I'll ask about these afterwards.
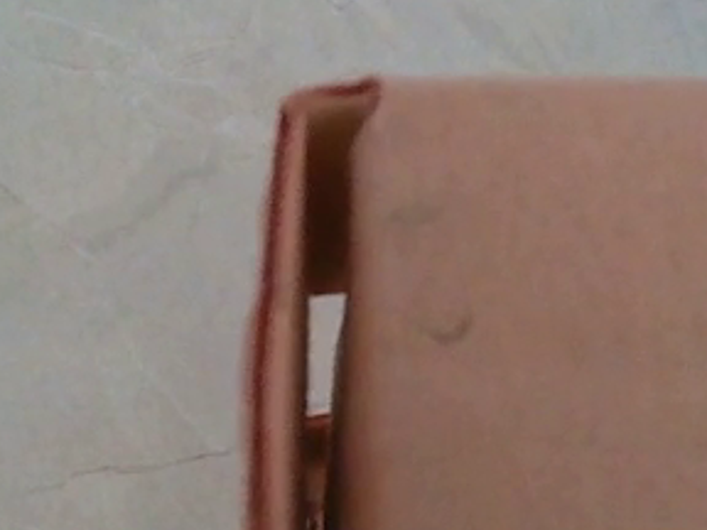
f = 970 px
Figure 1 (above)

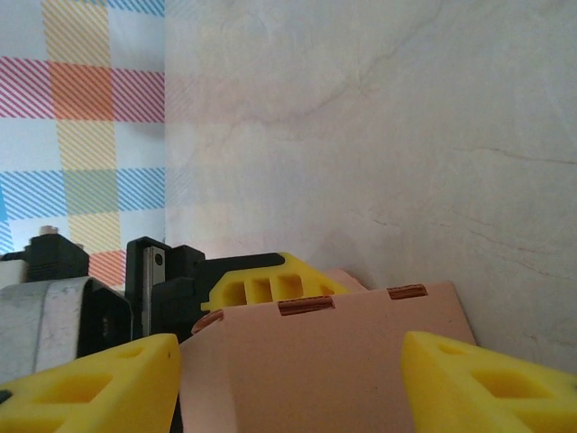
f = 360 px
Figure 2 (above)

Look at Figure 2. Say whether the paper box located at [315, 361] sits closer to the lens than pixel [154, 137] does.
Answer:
yep
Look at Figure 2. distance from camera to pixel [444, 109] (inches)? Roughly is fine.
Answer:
6 in
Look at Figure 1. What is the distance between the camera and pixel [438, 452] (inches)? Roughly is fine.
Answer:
2 in
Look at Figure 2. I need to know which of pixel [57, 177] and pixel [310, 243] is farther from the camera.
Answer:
pixel [57, 177]
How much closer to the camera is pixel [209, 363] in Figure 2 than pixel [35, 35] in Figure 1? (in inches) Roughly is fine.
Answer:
3 in
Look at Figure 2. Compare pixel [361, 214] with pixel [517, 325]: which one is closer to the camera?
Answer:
pixel [517, 325]
